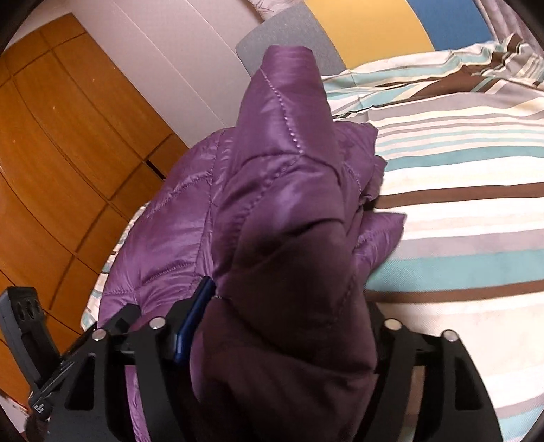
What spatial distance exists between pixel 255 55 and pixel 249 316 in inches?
39.16

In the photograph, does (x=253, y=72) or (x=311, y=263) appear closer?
(x=311, y=263)

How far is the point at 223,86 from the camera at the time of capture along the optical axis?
3.788ft

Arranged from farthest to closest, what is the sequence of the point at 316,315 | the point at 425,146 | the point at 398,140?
the point at 398,140 > the point at 425,146 > the point at 316,315

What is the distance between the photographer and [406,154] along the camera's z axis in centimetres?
19.1

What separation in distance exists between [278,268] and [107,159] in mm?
1517

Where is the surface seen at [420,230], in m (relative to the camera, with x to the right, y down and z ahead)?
(0.114, 0.007, 0.137)

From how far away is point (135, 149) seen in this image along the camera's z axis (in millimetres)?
1244

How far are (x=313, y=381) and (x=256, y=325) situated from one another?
0.027 meters

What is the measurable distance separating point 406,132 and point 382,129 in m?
0.034

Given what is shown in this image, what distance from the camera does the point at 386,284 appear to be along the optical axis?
5.10 inches

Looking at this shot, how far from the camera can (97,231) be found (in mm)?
964

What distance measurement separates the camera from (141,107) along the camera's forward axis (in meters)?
1.297

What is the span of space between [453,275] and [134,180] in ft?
5.120

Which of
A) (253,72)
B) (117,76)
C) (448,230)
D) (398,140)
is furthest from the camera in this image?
(117,76)

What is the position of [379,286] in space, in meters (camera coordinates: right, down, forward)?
(0.075, 0.045, 0.132)

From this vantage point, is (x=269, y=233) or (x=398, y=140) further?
(x=398, y=140)

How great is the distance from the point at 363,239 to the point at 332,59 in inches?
32.18

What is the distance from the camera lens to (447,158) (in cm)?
15.6

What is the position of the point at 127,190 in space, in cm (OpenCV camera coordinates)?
(-94.1, -20.7, 116.8)

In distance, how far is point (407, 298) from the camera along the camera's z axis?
0.113m

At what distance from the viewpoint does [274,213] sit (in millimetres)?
71

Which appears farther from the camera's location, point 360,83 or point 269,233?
point 360,83
